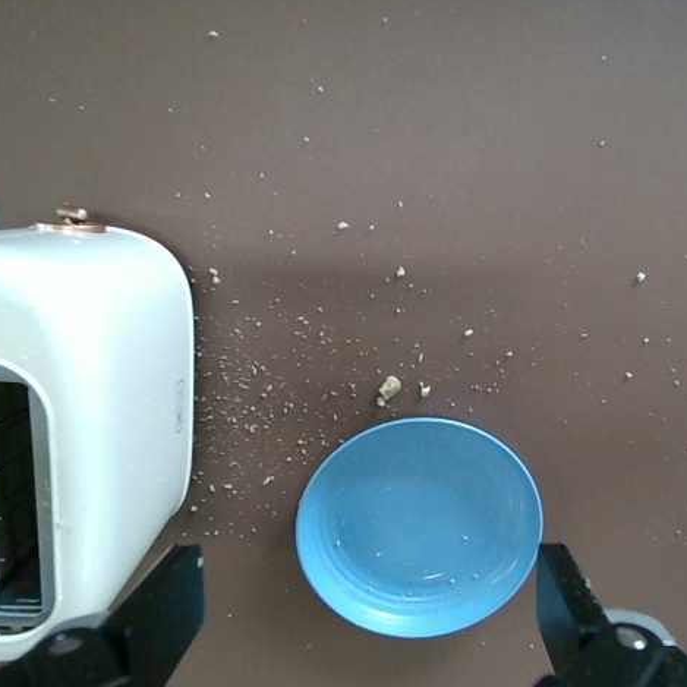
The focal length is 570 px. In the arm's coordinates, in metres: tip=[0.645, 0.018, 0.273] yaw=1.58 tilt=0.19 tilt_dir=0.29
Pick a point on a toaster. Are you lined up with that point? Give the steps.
Toaster: at (66, 320)
Spot straight below the gripper: (373, 327)
Offset right in the image ≈ -0.140 m
Offset up in the image ≈ 0.047 m
Image right, in the arm's axes = (cos(yaw), sin(yaw)) = (cos(1.58), sin(1.58)) = (-0.009, 1.000)
Image up, in the arm's axes = (-sin(yaw), cos(yaw)) = (-1.000, -0.009)
Move = offset right × image right + offset up × image up = -0.140 × (-0.009, 1.000) + 0.047 × (-1.000, -0.009) = (-0.046, -0.140) m
New position = tip + move = (0.645, 0.018) + (-0.046, -0.140) = (0.599, -0.122) m
Distance to move = √((-0.046)² + (-0.140)²) = 0.147 m
Lined up (within 0.02 m)? 0.147 ≥ 0.02, so no
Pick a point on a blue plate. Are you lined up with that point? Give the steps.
Blue plate: at (421, 522)
Spot straight below the gripper: (373, 327)
Offset right in the image ≈ 0.033 m
Offset up in the image ≈ -0.165 m
Image right, in the arm's axes = (cos(yaw), sin(yaw)) = (cos(1.58), sin(1.58)) = (-0.009, 1.000)
Image up, in the arm's axes = (-sin(yaw), cos(yaw)) = (-1.000, -0.009)
Move = offset right × image right + offset up × image up = 0.033 × (-0.009, 1.000) + (-0.165) × (-1.000, -0.009) = (0.165, 0.034) m
New position = tip + move = (0.645, 0.018) + (0.165, 0.034) = (0.810, 0.052) m
Distance to move = √(0.165² + 0.034²) = 0.168 m
Lined up (within 0.02 m)? 0.168 ≥ 0.02, so no
